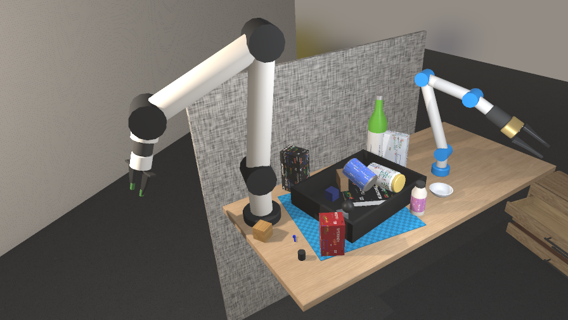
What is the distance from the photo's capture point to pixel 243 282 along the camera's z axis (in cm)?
196.9

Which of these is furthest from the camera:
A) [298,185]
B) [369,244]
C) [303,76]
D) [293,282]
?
[303,76]

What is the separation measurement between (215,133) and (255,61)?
0.51 meters

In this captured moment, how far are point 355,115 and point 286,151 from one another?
60.0cm

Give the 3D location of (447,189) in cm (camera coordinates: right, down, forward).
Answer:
(61.0, 11.0, 146.0)

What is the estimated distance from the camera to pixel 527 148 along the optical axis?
1278 millimetres

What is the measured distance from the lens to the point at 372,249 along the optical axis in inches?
48.24

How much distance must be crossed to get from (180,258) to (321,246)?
1580mm

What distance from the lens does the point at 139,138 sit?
110.3 centimetres

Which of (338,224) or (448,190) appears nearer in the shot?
(338,224)

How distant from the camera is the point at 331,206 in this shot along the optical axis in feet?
4.66

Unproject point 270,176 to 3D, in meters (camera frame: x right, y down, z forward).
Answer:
(-0.044, 0.052, 1.262)

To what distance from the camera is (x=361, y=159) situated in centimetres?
163.2

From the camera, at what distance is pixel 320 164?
191.6 centimetres

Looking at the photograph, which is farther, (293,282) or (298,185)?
(298,185)

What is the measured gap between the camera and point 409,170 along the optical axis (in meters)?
1.47

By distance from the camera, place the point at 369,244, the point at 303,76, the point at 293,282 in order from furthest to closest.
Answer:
the point at 303,76, the point at 369,244, the point at 293,282

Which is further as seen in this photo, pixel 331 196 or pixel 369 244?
pixel 331 196

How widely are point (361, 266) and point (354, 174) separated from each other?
34.8 cm

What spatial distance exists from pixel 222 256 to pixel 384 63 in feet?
3.92

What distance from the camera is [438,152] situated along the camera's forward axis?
151.6cm

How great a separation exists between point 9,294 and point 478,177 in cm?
263.8

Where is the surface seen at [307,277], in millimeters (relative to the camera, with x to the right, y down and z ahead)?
(69, 344, 1141)
